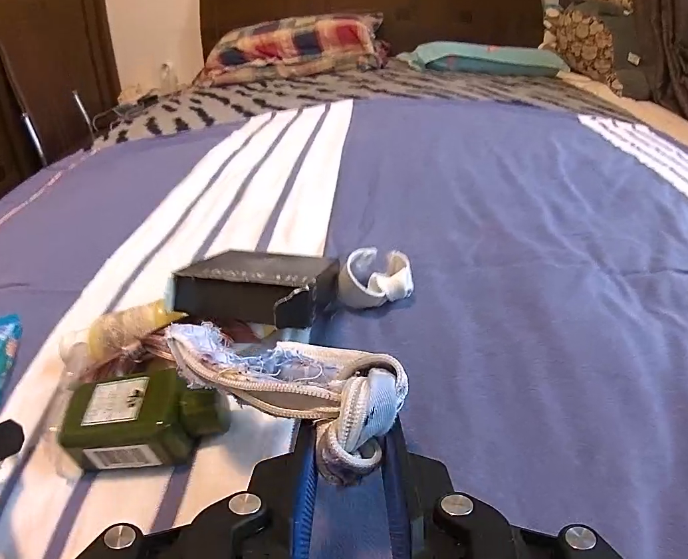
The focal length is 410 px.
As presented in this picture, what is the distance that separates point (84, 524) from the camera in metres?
0.126

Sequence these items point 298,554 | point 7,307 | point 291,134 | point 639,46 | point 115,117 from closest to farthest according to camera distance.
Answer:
point 298,554, point 7,307, point 291,134, point 639,46, point 115,117

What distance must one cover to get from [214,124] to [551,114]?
69.2 cm

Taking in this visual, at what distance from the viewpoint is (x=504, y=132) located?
0.542 m

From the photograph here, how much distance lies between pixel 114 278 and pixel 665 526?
38.0cm

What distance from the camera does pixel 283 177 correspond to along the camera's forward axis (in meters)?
0.425

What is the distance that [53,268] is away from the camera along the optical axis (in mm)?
332

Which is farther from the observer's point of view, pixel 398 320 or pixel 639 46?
pixel 639 46

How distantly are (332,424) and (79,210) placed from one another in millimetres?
517

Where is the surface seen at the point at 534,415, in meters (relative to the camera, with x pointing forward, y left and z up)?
(0.152, -0.080, -0.055)

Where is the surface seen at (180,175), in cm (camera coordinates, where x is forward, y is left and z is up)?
(50.0, 21.4, 14.1)

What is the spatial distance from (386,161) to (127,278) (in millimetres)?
289

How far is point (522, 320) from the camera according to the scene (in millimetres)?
204

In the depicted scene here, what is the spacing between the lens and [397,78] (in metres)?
1.069

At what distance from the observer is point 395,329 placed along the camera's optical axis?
210mm

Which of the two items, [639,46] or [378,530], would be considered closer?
[378,530]

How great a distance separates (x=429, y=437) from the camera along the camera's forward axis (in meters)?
0.152

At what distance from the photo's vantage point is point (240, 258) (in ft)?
0.719

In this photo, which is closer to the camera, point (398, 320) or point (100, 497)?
point (100, 497)

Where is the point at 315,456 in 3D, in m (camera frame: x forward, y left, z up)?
(0.096, 0.007, -0.044)

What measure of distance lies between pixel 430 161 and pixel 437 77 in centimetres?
83.5

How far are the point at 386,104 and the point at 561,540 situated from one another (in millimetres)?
761

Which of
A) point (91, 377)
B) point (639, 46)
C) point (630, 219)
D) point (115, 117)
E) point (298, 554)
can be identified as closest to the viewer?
point (298, 554)
